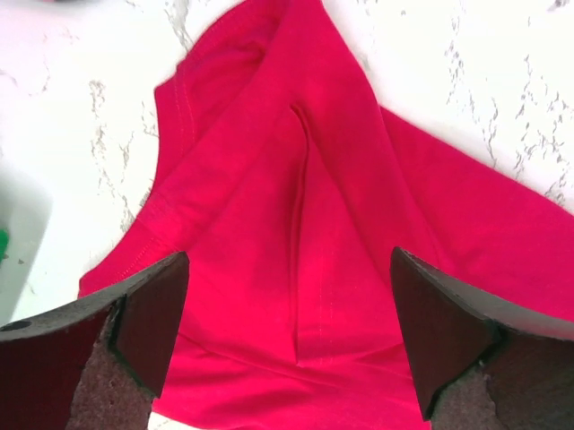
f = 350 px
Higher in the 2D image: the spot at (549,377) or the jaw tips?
the jaw tips
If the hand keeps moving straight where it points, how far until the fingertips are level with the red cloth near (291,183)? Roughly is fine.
8 centimeters
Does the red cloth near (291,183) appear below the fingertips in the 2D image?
no
